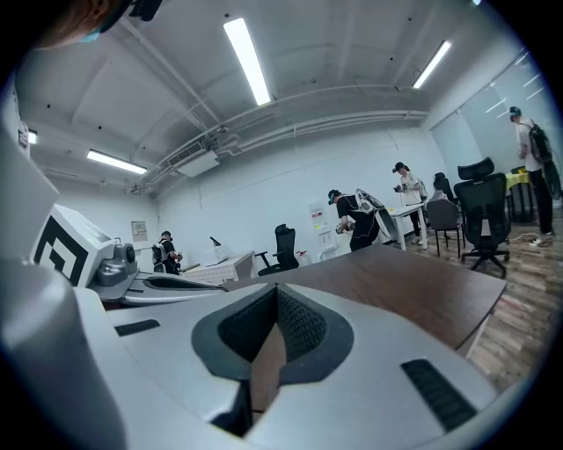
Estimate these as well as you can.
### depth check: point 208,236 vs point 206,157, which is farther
point 208,236

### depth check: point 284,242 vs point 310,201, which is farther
point 310,201

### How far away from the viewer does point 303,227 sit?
2.57 meters

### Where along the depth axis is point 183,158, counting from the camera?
2.23 meters

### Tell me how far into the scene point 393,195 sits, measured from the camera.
2.30 meters

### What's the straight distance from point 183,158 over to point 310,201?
2.73 meters

